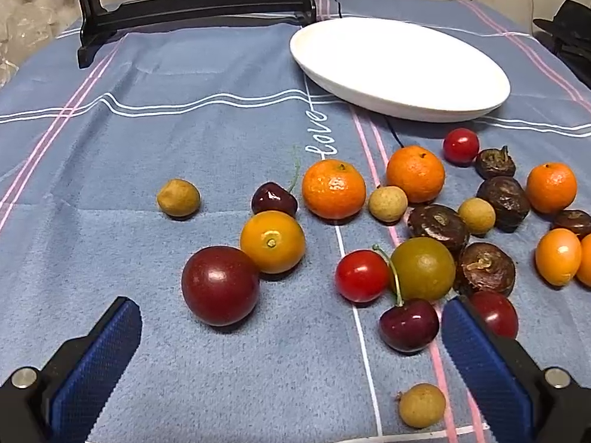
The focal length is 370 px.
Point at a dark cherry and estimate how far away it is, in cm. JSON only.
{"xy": [270, 195], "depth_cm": 23.0}
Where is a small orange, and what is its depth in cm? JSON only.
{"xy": [416, 171], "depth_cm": 24.2}
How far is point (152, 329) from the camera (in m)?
0.18
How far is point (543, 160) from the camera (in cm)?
29.9
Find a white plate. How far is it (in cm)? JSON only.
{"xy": [386, 65], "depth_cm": 41.4}
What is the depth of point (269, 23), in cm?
53.8
